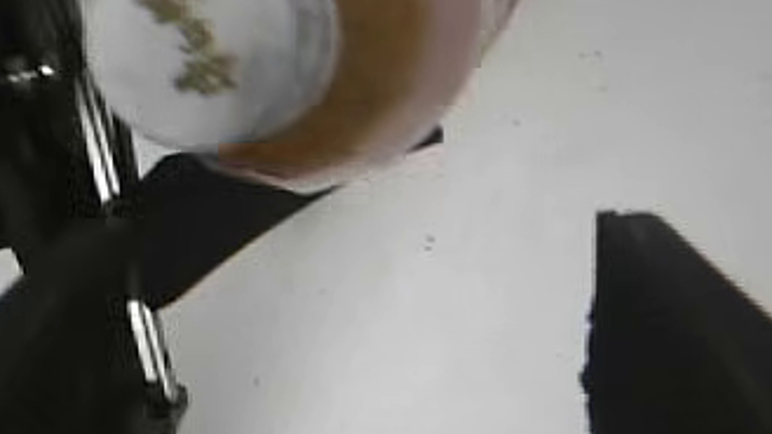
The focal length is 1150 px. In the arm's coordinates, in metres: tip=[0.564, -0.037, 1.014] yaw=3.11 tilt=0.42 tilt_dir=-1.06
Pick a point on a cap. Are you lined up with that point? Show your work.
Cap: at (210, 36)
Spot straight below the gripper: (518, 93)
Error right in the image ≈ -0.020 m
Error up in the image ≈ 0.027 m
Image right, in the arm's axes = (cos(yaw), sin(yaw)) = (cos(3.11), sin(3.11)) = (-1.000, 0.032)
Image up, in the arm's axes = (-sin(yaw), cos(yaw)) = (-0.032, -1.000)
Move = error right × image right + error up × image up = -0.020 × (-1.000, 0.032) + 0.027 × (-0.032, -1.000) = (0.019, -0.028) m
New position = tip + move = (0.564, -0.037) + (0.019, -0.028) = (0.583, -0.065) m
Distance to move = √(0.019² + (-0.028)²) = 0.034 m
Lined up (within 0.02 m)? 0.034 ≥ 0.02, so no
